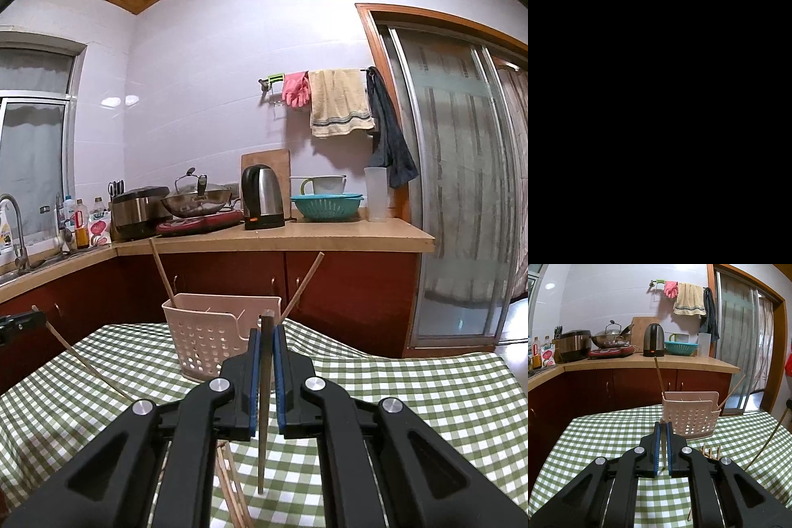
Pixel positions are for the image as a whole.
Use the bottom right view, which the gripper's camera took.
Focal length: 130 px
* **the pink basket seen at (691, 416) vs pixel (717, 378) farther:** pixel (717, 378)
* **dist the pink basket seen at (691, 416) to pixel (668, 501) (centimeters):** 23.6
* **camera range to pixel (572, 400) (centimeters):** 72.1
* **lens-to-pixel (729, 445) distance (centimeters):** 35.2
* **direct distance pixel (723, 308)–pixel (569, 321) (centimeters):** 189.3
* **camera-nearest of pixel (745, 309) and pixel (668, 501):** pixel (668, 501)
